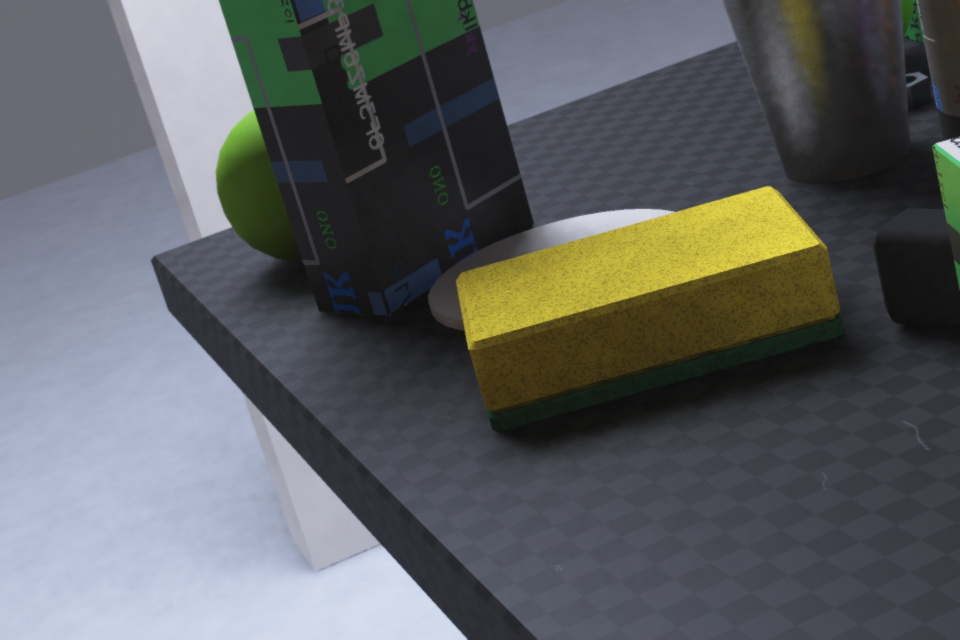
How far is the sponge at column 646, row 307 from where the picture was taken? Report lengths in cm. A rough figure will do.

About 53 centimetres

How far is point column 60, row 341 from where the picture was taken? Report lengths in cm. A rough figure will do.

About 350 centimetres

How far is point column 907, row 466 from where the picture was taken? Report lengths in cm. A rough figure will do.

About 46 centimetres

